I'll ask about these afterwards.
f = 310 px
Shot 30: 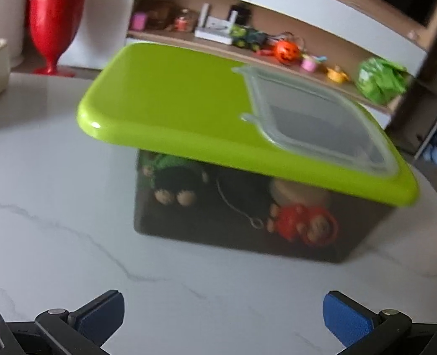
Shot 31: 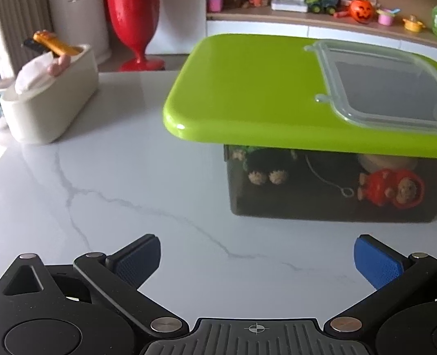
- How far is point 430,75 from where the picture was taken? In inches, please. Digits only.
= 12.3
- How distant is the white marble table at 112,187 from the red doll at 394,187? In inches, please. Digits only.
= 13.9
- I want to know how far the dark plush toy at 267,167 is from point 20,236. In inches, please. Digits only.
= 13.2
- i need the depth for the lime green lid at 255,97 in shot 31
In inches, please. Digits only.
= 11.1
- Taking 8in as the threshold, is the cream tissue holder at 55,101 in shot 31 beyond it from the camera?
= yes
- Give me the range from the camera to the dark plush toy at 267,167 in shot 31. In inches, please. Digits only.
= 11.4
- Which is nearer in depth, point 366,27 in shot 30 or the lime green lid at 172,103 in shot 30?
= lime green lid at 172,103 in shot 30
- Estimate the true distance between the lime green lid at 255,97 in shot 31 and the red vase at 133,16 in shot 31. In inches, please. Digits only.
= 48.0
